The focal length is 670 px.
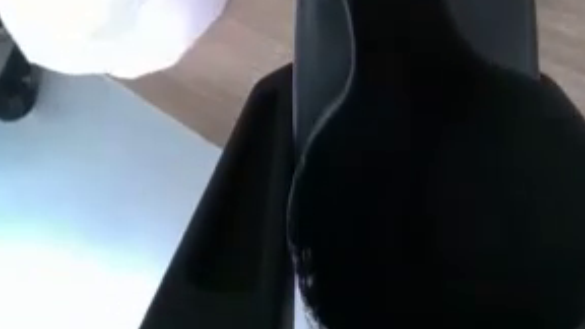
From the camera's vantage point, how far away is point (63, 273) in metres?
1.928

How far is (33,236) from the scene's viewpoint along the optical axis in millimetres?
2030

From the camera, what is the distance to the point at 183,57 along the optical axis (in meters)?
0.495

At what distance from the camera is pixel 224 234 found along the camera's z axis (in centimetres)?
9.1

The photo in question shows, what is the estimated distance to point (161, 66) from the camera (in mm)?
464

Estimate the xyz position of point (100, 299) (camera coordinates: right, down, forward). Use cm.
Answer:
(-50.1, 35.5, 181.8)

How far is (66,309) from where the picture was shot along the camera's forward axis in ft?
6.296

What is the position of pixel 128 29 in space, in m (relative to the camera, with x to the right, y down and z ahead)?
(-0.102, -0.086, 0.424)

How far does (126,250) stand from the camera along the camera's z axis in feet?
5.745

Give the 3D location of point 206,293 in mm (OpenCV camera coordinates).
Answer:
(-10, 16, 83)

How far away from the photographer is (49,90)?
198.3cm

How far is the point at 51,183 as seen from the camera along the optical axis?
197.1 centimetres
